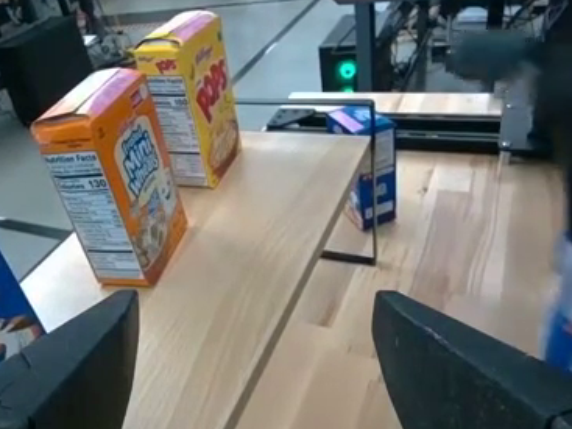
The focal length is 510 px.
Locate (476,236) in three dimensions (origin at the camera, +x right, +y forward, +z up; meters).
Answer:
(0.197, 0.563, -0.024)

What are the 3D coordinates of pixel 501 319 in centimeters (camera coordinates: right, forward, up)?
(18.6, 46.8, -9.2)

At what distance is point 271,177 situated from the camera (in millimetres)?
422

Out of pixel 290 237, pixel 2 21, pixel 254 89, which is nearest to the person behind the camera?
pixel 290 237

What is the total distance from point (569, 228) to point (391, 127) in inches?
11.29

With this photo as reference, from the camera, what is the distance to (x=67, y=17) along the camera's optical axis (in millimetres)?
3234

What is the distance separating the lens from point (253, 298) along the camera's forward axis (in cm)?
30.8

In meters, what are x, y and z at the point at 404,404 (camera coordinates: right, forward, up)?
(0.021, 0.096, -0.035)

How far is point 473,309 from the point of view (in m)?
0.479

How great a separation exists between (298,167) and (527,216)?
0.292m

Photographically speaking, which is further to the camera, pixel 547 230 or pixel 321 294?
pixel 547 230

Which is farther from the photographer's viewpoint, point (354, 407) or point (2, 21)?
point (2, 21)

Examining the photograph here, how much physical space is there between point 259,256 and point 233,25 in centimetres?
446.5

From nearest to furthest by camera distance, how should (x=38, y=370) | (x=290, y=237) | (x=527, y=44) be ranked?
(x=38, y=370) → (x=527, y=44) → (x=290, y=237)

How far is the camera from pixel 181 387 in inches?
10.21

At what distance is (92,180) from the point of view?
27.5cm

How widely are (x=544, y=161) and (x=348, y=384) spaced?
15.89 inches

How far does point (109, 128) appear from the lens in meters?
0.273

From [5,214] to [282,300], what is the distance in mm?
2506

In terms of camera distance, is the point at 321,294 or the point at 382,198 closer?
the point at 321,294

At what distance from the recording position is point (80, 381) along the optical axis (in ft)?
0.221

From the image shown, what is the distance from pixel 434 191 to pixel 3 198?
249.7 centimetres

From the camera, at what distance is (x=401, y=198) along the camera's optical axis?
2.076ft
